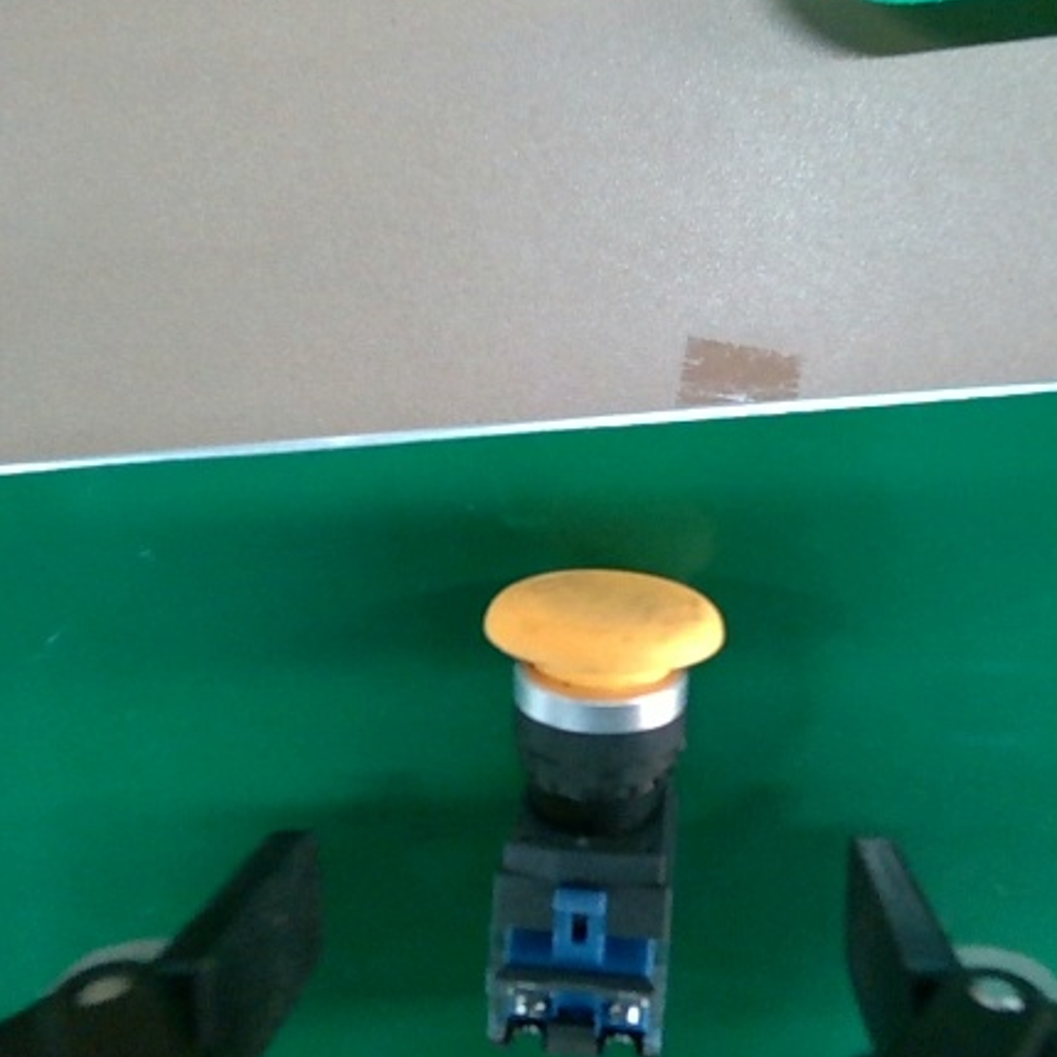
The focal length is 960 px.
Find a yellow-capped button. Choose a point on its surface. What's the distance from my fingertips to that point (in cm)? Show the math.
Where the fingertips would meet: at (591, 866), depth ≈ 16.4 cm
Yellow-capped button: at (602, 631), depth ≈ 15.6 cm
Forward = object depth − fingertip depth = 15.6 − 16.4 = -0.8 cm
Right of the fingertips ≈ 0.2 cm
Down from the fingertips ≈ -4.1 cm
Total distance = √(forward² + right² + down²) = √((-0.8)² + 0.2² + (-4.1)²) = 4.2 cm
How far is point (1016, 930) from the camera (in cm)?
18.3
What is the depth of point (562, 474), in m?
0.172
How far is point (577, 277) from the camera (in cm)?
23.7
